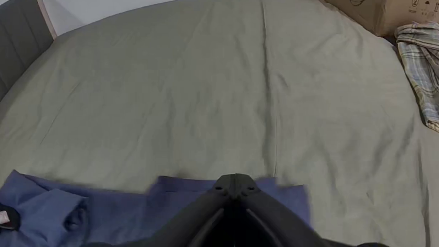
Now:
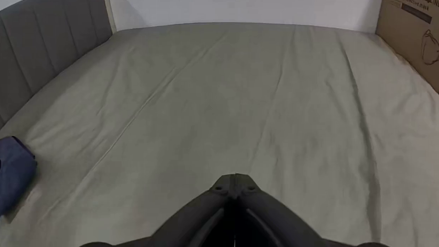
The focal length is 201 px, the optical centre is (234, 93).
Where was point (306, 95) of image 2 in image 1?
[210, 52]
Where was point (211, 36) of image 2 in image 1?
[136, 20]
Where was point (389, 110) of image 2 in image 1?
[303, 51]
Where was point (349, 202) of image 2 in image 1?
[240, 143]
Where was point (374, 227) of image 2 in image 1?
[269, 166]
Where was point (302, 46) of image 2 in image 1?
[220, 10]
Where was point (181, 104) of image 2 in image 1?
[98, 84]
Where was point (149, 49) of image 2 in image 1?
[81, 45]
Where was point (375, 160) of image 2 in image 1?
[276, 100]
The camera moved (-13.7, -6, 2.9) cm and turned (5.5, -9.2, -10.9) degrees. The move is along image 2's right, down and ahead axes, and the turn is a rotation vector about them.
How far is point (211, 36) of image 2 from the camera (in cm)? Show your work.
In image 1: (136, 20)
Lens distortion: too large to triangulate
Depth ≈ 81.5 cm
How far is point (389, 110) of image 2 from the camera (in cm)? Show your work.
In image 1: (303, 51)
Lens distortion: too large to triangulate
Depth ≈ 40.5 cm
